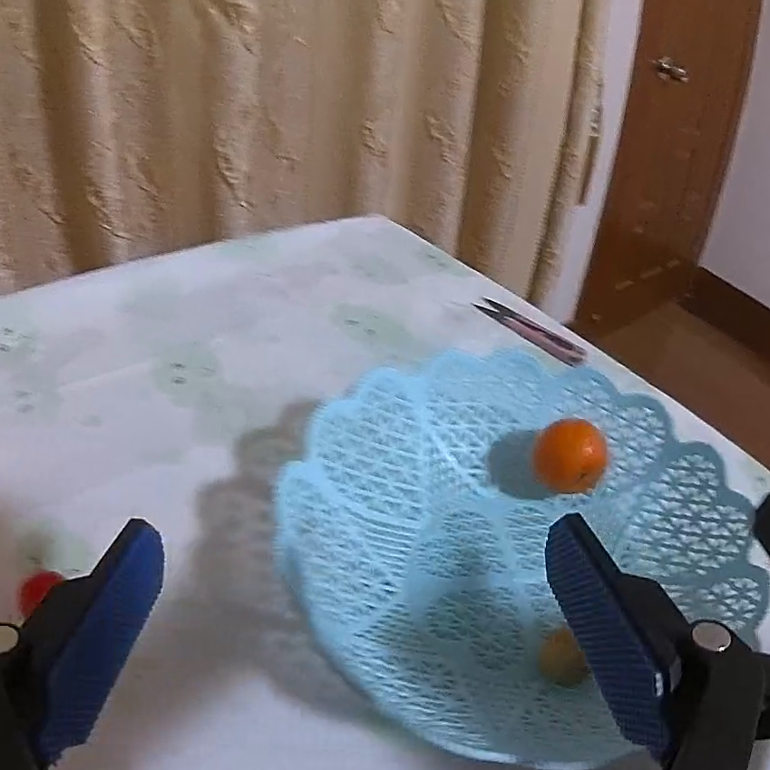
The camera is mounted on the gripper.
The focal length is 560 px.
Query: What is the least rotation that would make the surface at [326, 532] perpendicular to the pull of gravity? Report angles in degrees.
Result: 54°
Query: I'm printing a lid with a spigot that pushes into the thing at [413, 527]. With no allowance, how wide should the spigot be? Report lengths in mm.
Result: 199 millimetres
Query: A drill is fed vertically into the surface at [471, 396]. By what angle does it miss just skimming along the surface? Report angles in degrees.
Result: 33°
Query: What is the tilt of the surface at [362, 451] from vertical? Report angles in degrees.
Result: 36°
